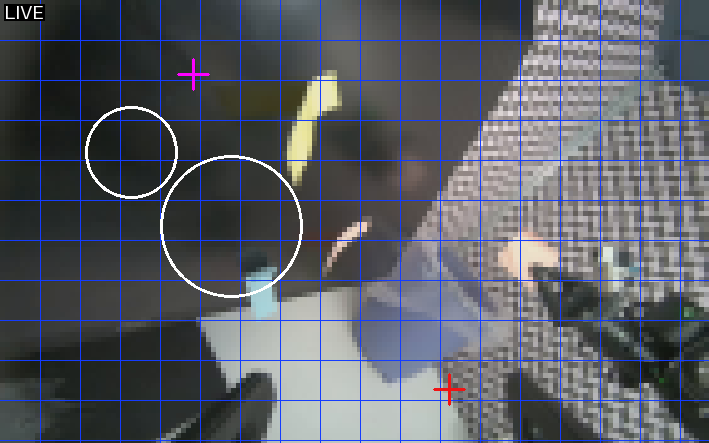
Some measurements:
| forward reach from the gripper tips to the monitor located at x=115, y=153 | 4cm |
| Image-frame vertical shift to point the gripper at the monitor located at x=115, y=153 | up |
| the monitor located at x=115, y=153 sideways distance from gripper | left: 11cm |
